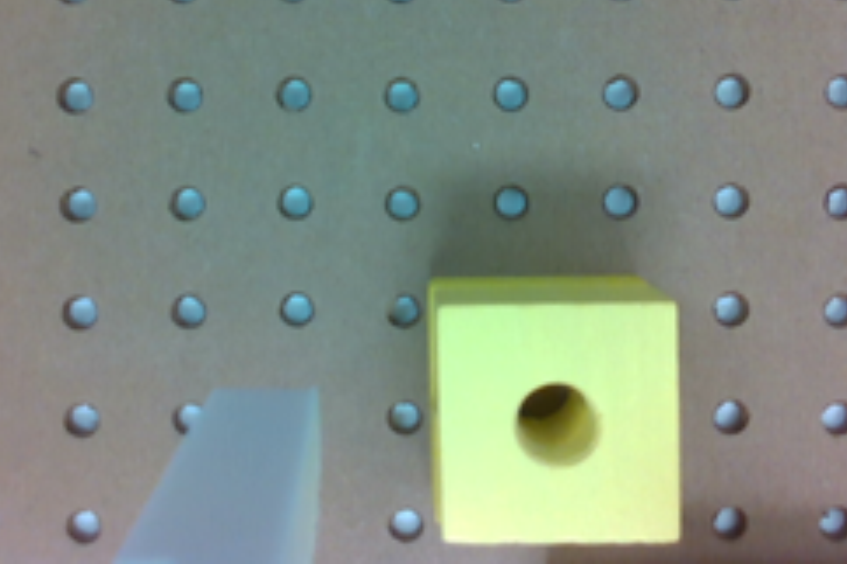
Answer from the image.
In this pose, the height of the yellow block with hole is 3 centimeters.
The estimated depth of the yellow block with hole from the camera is 25 centimeters.
